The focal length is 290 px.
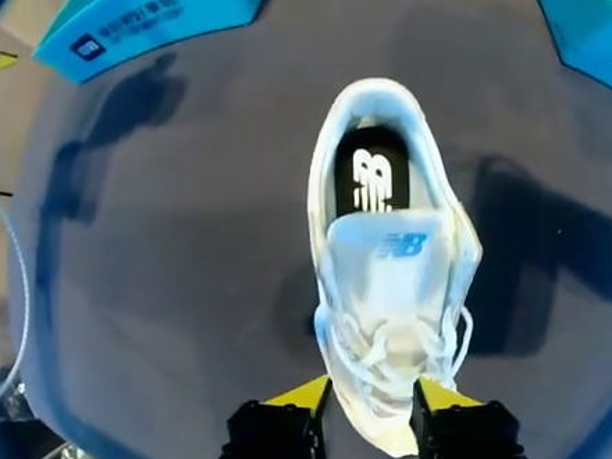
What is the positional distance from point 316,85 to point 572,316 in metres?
0.372

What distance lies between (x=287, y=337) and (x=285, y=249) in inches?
3.17

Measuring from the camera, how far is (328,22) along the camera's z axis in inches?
11.33

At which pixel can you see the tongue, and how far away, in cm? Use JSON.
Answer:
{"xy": [391, 256], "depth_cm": 14.1}

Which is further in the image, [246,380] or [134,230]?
[134,230]

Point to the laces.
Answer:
(383, 348)

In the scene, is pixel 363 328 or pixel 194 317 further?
pixel 194 317

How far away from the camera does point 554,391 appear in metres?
0.200

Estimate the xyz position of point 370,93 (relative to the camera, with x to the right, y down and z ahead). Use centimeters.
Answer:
(3.3, -8.0, 15.5)

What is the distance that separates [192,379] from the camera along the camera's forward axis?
0.272 metres

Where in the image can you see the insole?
[374,177]

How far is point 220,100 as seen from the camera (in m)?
0.297

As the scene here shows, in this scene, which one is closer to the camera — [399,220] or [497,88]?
[399,220]

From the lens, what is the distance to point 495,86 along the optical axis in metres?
0.248

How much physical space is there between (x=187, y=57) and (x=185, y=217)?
21.7 cm

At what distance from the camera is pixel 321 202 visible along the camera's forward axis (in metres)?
0.179

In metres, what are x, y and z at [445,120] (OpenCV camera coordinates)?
(0.131, -0.114, 0.253)

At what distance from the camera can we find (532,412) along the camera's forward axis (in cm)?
20.2

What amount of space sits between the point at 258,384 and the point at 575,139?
45.0 centimetres

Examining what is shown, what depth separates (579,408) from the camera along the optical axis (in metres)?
0.186
